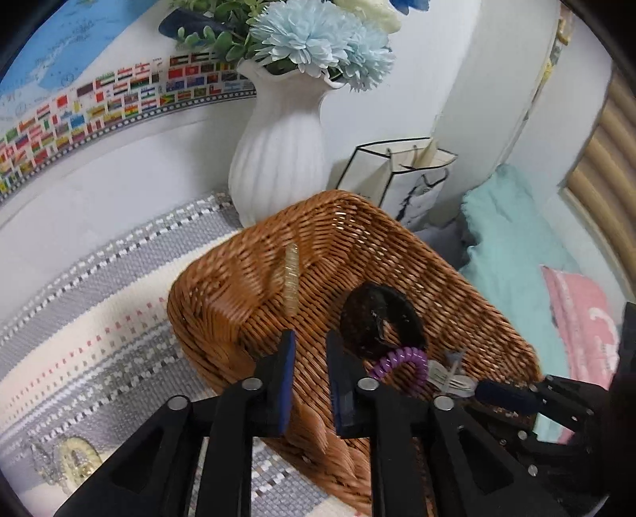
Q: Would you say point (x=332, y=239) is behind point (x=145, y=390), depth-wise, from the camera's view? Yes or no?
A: yes
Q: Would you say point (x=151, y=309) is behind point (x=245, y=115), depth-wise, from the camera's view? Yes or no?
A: no
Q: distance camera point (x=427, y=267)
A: It's roughly 19.9 cm from the lens.
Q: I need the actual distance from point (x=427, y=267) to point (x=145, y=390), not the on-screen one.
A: 25.8 cm
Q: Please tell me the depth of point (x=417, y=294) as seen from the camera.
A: 20.9 cm or so.
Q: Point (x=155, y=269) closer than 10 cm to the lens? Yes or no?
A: no
